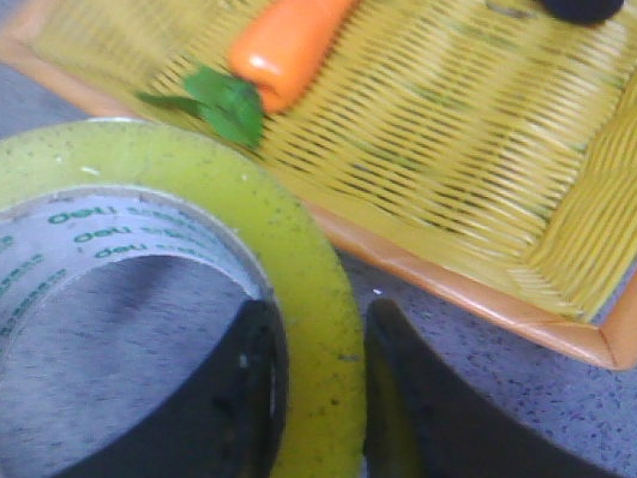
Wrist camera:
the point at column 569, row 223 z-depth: 251 mm
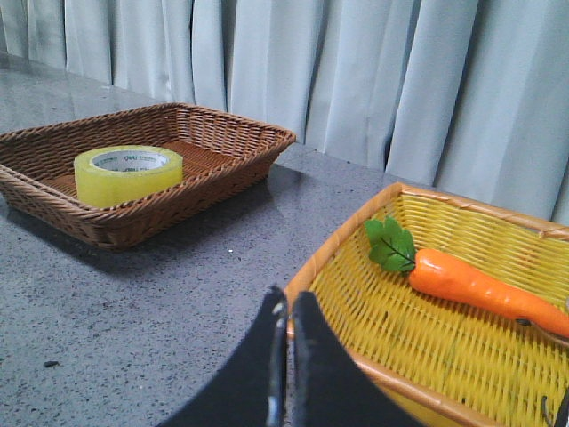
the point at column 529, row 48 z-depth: 543 mm
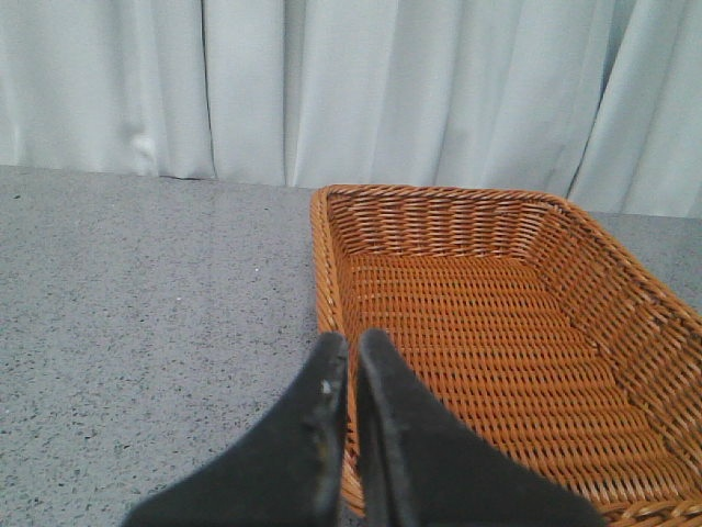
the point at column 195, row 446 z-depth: 300 mm
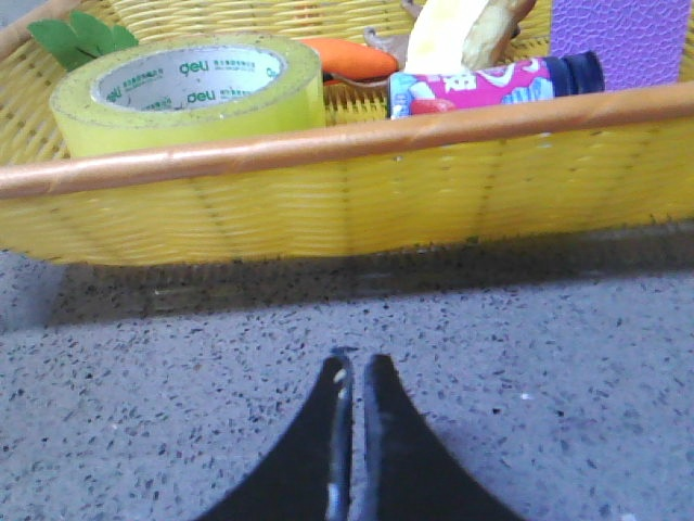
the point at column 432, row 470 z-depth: 72 mm
